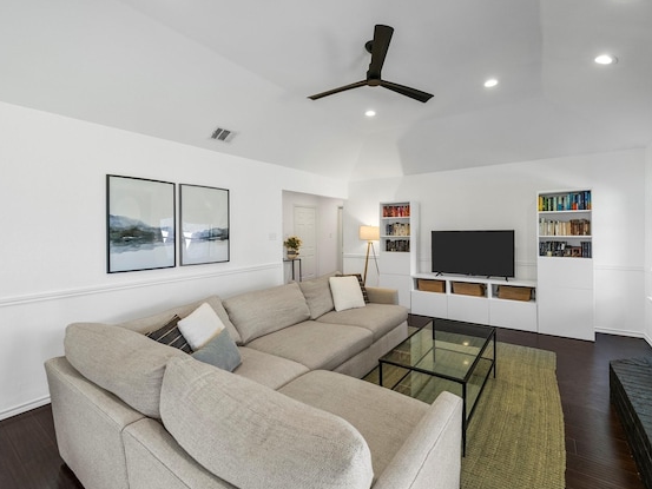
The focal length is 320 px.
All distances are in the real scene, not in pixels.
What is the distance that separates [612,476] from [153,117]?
4.38 metres

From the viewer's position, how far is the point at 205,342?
2309 millimetres

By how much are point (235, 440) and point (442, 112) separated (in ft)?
13.7

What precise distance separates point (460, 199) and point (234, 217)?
11.5ft

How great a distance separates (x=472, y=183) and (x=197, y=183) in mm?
4001

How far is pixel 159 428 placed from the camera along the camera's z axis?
131 cm

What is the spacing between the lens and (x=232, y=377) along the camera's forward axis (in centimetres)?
122

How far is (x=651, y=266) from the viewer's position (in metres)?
3.55

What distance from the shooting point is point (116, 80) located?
2677mm

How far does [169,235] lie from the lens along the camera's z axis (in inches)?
136

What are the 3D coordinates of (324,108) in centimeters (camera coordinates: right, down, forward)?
(0, -174, 399)

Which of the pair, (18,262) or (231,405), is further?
(18,262)

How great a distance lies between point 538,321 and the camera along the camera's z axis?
412cm

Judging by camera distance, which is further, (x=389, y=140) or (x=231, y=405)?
(x=389, y=140)

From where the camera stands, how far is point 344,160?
5.43 meters

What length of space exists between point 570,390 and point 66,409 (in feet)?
11.8

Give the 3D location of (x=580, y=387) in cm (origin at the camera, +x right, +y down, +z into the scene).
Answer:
(225, 125, 274)

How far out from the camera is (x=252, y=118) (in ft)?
12.1

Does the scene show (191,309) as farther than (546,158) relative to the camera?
No

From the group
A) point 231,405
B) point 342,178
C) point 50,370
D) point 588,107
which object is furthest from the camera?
point 342,178

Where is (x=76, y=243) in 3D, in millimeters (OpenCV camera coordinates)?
(-2131, -19, 2841)

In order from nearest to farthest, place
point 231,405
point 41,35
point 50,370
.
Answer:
1. point 231,405
2. point 50,370
3. point 41,35

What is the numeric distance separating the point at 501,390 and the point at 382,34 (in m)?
2.90
